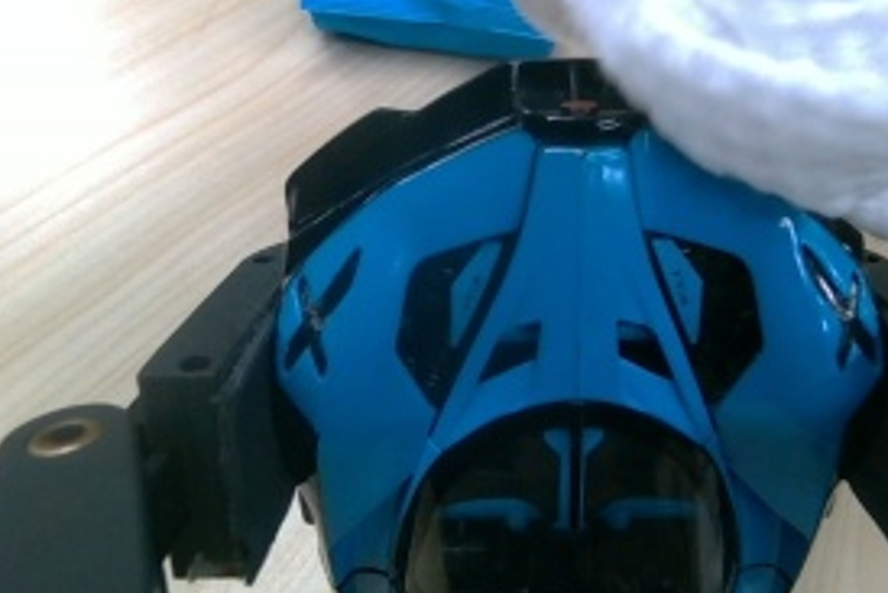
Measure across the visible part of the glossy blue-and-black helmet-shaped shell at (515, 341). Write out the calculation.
Actual size ≈ 6.2 cm
Edge pixels: (277, 341), (876, 341)
Size in pixels = 876 - 277 = 599 px
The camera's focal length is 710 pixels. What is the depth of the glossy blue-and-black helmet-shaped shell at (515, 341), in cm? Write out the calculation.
Distance = focal length × actual size / size in pixels = 710 × 6.2 / 599 = 7.3 cm
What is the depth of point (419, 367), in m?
0.070
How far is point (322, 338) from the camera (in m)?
0.071
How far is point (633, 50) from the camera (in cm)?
7.6
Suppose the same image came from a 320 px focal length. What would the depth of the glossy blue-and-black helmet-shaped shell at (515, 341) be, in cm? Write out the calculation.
Distance = focal length × actual size / size in pixels = 320 × 6.2 / 599 = 3.3 cm
